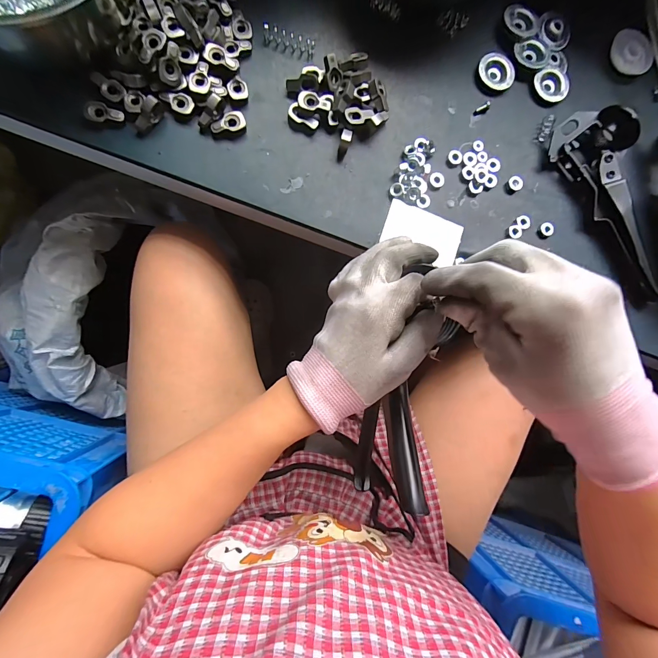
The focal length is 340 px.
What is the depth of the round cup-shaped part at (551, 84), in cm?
35.8
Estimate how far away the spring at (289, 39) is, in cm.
31.4
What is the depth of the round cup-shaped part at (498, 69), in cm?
34.9
